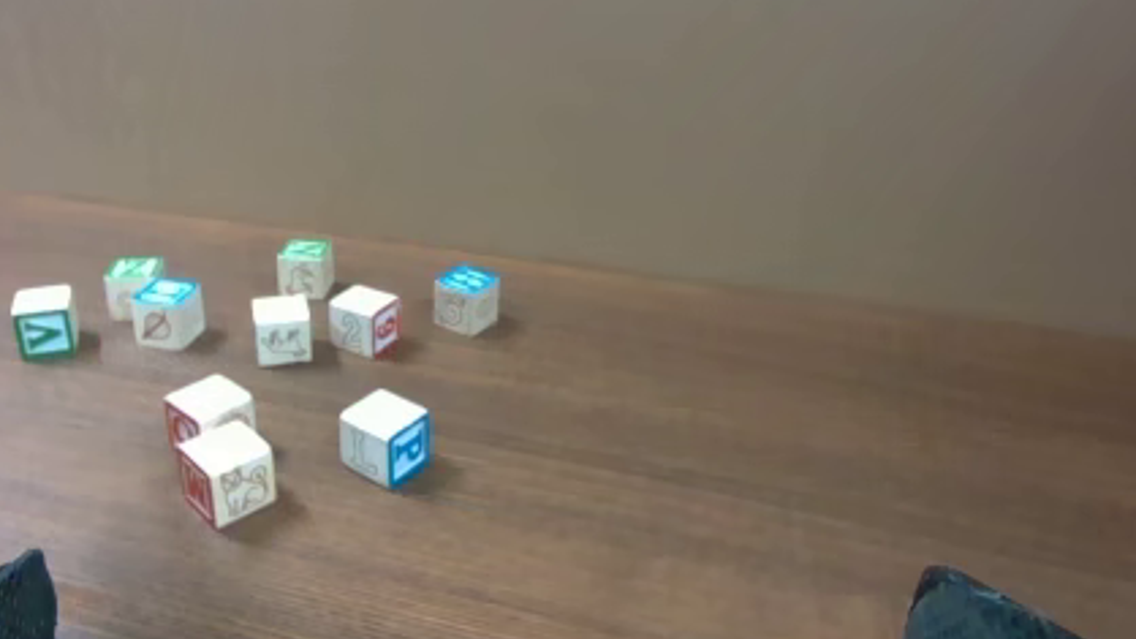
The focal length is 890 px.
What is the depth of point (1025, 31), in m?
0.509
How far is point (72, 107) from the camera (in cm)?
69.8
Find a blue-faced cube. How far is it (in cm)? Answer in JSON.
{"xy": [384, 422], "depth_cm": 39.8}
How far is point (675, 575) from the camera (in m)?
0.358
